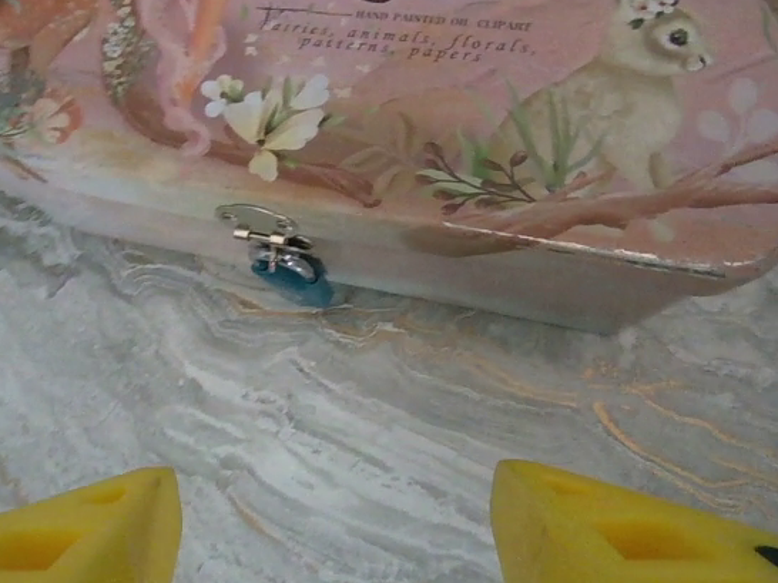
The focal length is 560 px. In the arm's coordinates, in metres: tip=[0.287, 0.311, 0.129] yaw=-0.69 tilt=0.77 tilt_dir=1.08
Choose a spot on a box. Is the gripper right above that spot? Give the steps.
Box: at (472, 96)
Spot straight below the gripper: (395, 473)
Offset right in the image ≈ 0.032 m
Offset up in the image ≈ 0.090 m
Image right, in the arm's axes = (cos(yaw), sin(yaw)) = (cos(-0.69), sin(-0.69)) = (0.771, -0.637)
Image up, in the arm's axes = (-sin(yaw), cos(yaw)) = (0.637, 0.771)
Move = offset right × image right + offset up × image up = 0.032 × (0.771, -0.637) + 0.090 × (0.637, 0.771) = (0.082, 0.049) m
New position = tip + move = (0.287, 0.311) + (0.082, 0.049) = (0.369, 0.360) m
Length of the move = √(0.082² + 0.049²) = 0.096 m
Lined up (within 0.02 m)? 0.096 ≥ 0.02, so no
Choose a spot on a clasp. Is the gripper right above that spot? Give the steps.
Clasp: at (260, 223)
Spot straight below the gripper: (395, 473)
Offset right in the image ≈ -0.026 m
Offset up in the image ≈ 0.066 m
Image right, in the arm's axes = (cos(yaw), sin(yaw)) = (cos(-0.69), sin(-0.69)) = (0.771, -0.637)
Image up, in the arm's axes = (-sin(yaw), cos(yaw)) = (0.637, 0.771)
Move = offset right × image right + offset up × image up = -0.026 × (0.771, -0.637) + 0.066 × (0.637, 0.771) = (0.022, 0.067) m
New position = tip + move = (0.287, 0.311) + (0.022, 0.067) = (0.309, 0.378) m
Length of the move = √(0.022² + 0.067²) = 0.071 m
Lined up (within 0.02 m)? 0.071 ≥ 0.02, so no
